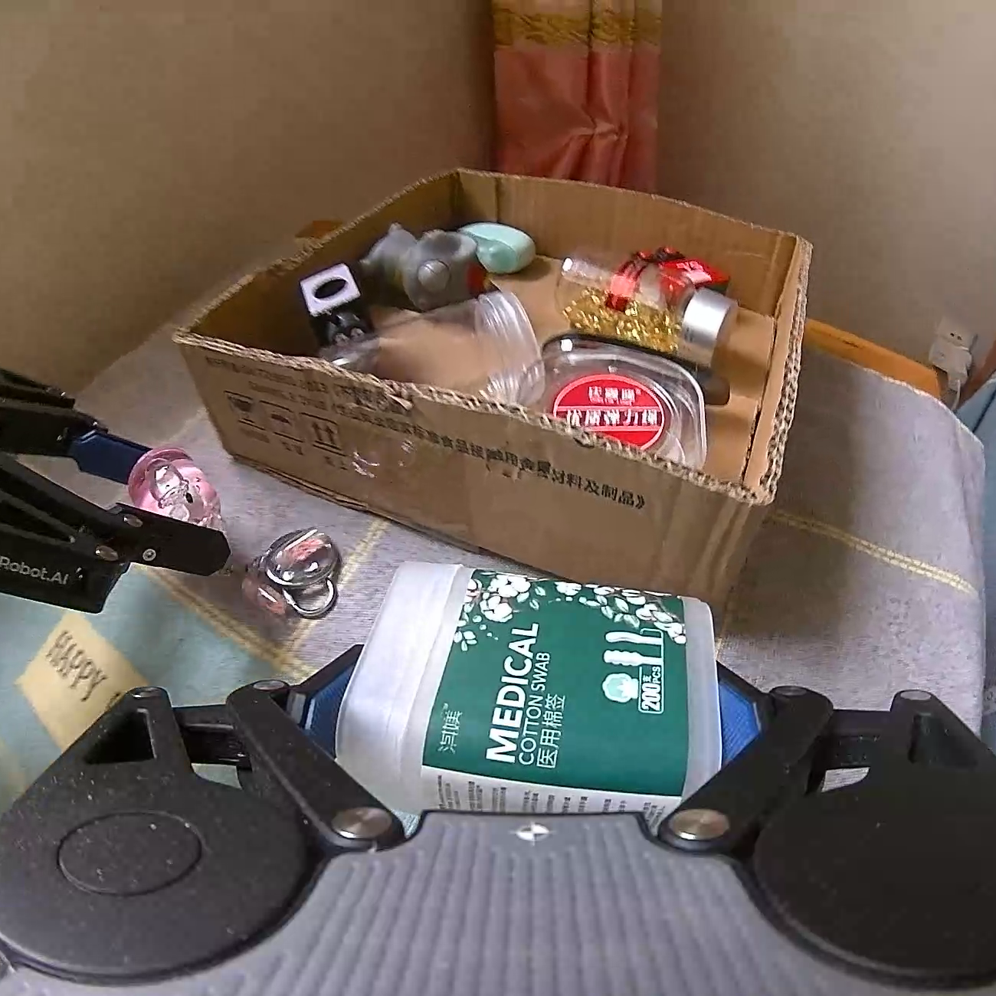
> Which is closer to the camera if you compare the cardboard box and the white bottle?
white bottle
> To grasp the green label, what opening width is needed in mm? Number only.
44
